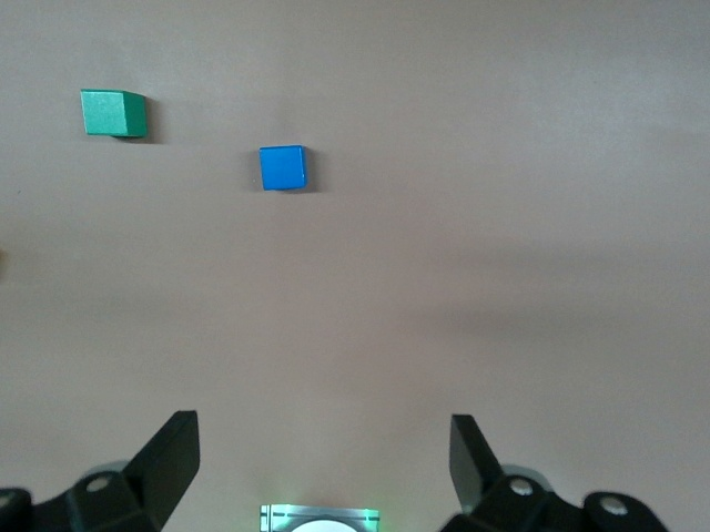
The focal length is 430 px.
Q1. What is the depth value of the spot at x=36, y=382? Use centimetres.
A1. About 63.3 cm

Q2. Along the viewing direction, how far away is the spot at x=180, y=246? Use centimetres.
A2. About 58.1 cm

Q3. Depth estimate for the spot at x=452, y=283, please. Use centimetres.
A3. About 60.0 cm

Q4. Does the gap between the lens and the spot at x=273, y=275 exceed 40 cm? Yes or no?
A4. Yes

Q5. How far does the camera sit from the spot at x=580, y=460? Use centimetres.
A5. About 68.4 cm

Q6. Tell me the distance from the camera to the spot at x=404, y=133. Use centimetres.
A6. About 54.6 cm

Q7. How far away does the spot at x=259, y=366 sit from the point where this was shot? Use centimetres.
A7. About 63.1 cm

